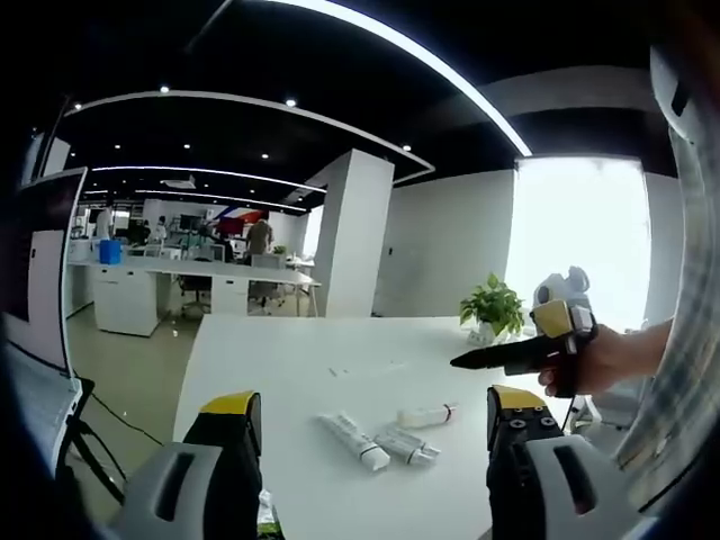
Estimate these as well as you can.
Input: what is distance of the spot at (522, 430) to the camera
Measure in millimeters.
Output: The spot at (522, 430) appears at a camera distance of 64 mm.
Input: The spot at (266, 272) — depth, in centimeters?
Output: The spot at (266, 272) lies at roughly 268.2 cm from the camera.
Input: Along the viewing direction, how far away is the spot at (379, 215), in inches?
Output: The camera sees the spot at (379, 215) at a depth of 119.4 in.
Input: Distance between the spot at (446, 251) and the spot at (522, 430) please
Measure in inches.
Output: Between the spot at (446, 251) and the spot at (522, 430), the distance is 125.2 in.
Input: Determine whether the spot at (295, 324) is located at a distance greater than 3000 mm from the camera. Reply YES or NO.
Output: NO.
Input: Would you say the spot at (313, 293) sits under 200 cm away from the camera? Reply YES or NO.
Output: NO.
